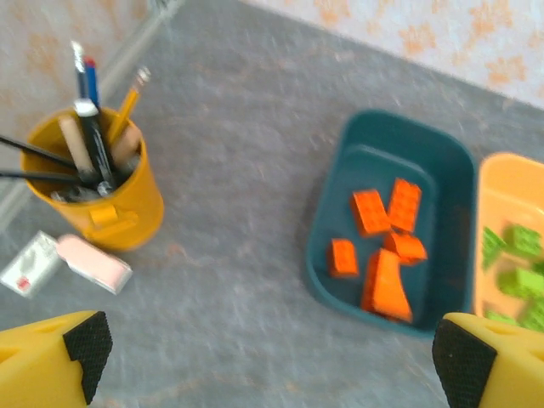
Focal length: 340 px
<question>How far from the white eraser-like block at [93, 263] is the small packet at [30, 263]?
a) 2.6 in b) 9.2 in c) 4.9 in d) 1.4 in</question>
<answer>a) 2.6 in</answer>
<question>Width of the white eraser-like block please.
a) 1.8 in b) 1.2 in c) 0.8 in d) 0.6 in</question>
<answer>b) 1.2 in</answer>
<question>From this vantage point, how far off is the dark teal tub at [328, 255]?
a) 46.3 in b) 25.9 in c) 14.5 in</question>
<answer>c) 14.5 in</answer>
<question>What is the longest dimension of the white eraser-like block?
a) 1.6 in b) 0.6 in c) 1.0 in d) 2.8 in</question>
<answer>d) 2.8 in</answer>
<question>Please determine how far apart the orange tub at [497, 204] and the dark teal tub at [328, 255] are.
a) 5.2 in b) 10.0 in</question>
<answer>b) 10.0 in</answer>
